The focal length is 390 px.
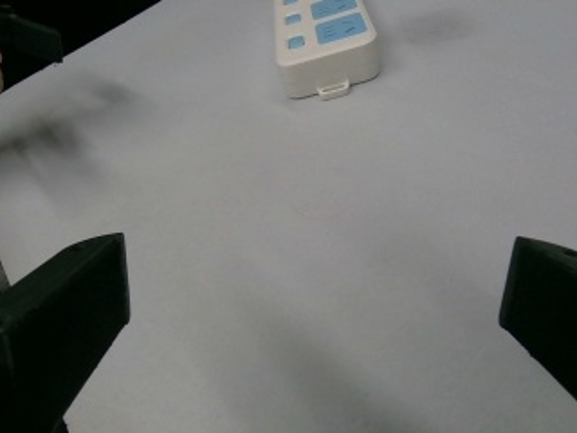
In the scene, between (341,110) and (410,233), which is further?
(341,110)

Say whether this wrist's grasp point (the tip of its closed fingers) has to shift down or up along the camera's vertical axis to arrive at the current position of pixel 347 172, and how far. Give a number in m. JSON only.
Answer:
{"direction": "up", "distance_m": 0.032}

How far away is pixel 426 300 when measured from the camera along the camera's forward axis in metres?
0.166

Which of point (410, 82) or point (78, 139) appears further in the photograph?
point (78, 139)

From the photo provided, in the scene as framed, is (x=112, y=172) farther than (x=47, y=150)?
No

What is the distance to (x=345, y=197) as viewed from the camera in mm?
214

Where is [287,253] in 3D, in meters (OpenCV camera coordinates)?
(-0.001, 0.019, 0.201)

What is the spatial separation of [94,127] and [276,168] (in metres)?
0.209

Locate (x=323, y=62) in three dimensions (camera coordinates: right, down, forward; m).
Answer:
(0.023, -0.103, 0.263)

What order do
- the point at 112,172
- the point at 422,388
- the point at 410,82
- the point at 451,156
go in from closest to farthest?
the point at 422,388
the point at 451,156
the point at 410,82
the point at 112,172

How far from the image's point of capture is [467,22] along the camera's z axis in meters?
0.291

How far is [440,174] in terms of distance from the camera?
8.12 inches

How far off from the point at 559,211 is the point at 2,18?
1.390 ft

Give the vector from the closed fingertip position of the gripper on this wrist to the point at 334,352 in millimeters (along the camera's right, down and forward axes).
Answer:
(14, 50, 49)

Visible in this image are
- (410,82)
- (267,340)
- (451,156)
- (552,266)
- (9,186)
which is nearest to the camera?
(552,266)

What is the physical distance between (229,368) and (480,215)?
0.133 metres

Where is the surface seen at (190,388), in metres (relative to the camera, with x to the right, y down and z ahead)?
(-0.043, 0.075, 0.168)

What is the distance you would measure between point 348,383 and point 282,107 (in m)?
0.199

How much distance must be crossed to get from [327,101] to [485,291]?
0.550 feet

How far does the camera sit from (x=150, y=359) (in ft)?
0.598

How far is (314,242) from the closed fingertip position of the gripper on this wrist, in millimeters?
89

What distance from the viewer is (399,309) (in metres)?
0.166

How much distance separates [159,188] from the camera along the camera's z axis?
26.6cm

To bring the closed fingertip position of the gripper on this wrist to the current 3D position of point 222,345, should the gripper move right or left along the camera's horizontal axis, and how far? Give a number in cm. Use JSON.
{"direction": "left", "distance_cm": 3.4}

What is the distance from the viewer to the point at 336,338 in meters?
0.165

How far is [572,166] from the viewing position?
0.617 feet

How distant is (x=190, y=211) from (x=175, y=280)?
0.161 feet
